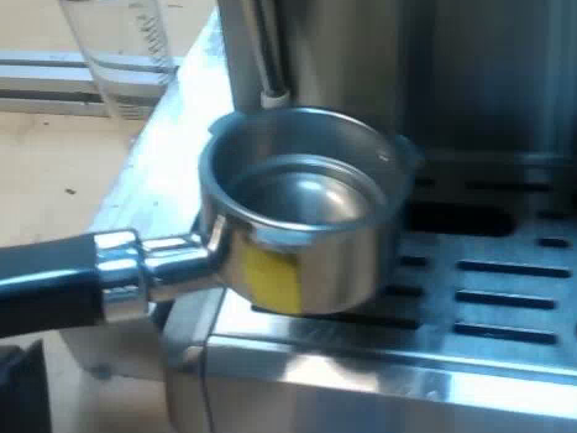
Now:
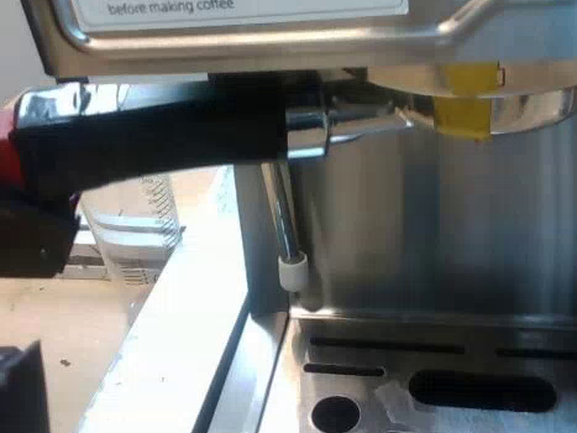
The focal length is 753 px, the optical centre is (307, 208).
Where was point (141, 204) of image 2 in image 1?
[135, 42]
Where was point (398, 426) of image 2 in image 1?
hidden
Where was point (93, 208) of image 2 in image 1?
[90, 46]
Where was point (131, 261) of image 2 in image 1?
[129, 98]
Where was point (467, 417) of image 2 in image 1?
[431, 240]
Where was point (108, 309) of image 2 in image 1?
[108, 144]
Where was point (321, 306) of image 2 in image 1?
hidden
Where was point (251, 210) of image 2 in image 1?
[237, 45]
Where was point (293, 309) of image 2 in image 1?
hidden
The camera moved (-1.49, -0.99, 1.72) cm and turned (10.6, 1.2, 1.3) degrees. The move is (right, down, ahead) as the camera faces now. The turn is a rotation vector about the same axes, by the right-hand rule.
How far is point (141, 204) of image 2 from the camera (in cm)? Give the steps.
Match in image 1: (135, 42)
Lens distortion: small
With the camera's turn undone = (135, 42) rotated by (-10.6, -1.2, -1.3) degrees = (120, 187)
Shift in x = 120 - 141 = -21 px
Pixels from centre = 120 - 307 = -187 px
Depth = (focal length * move right - pixels from centre * move ahead) / shift = (753 * (-1.49) - (-187) * 1.72) / (-21) = (-1121.97 - (-321.64)) / (-21) = -800.33 / (-21) = 38.1 cm
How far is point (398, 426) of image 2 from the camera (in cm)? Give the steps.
Match in image 1: hidden, so can't triangulate
Estimated depth ~ 28.8 cm
